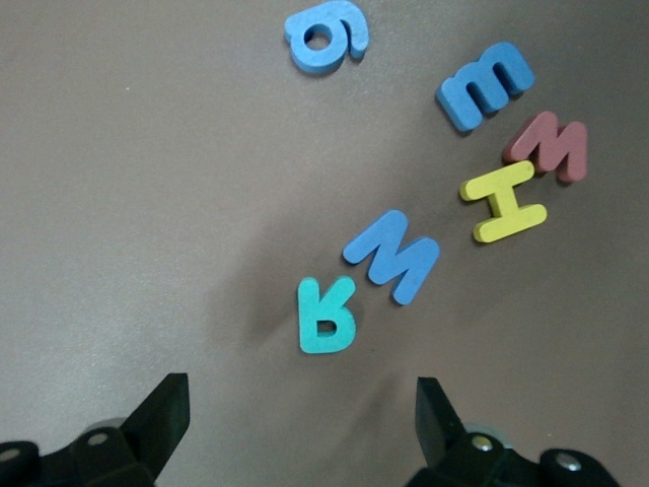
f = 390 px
Find the depth of the spot at pixel 599,227.
183 millimeters.
Tell me how far into the scene the spot at pixel 89,152 sits, measured from the camera.
171 millimeters.
the camera and the spot at pixel 242,249 less than 300 millimeters apart?
Yep.
The spot at pixel 394,383 or the spot at pixel 159,396: which one is nearer the camera?
The spot at pixel 159,396.
